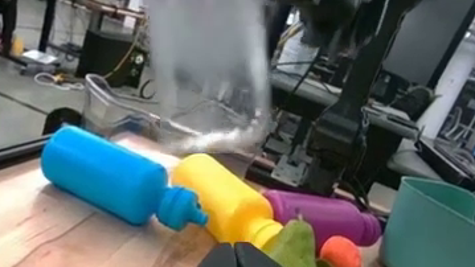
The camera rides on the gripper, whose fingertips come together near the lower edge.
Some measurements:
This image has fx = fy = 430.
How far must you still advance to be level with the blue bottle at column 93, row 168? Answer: 35.1 cm.
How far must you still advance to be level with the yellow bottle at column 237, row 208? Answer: 33.4 cm.
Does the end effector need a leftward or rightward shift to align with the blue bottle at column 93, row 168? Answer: Left.
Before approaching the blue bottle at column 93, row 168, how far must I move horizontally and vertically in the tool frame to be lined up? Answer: Left 12.4 cm, down 9.0 cm.
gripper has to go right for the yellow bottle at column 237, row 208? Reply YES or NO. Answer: YES.
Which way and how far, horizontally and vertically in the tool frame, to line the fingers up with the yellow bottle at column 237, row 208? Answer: Right 3.4 cm, down 12.9 cm.
